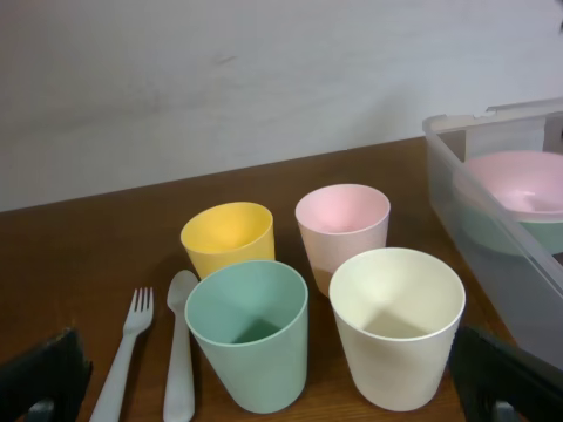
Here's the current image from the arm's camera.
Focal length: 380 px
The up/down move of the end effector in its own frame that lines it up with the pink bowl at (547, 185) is 6.8 centimetres down.
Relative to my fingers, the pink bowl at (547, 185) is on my right.
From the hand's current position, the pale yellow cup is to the left.
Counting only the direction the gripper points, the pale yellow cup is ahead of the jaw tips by 23.6 centimetres.
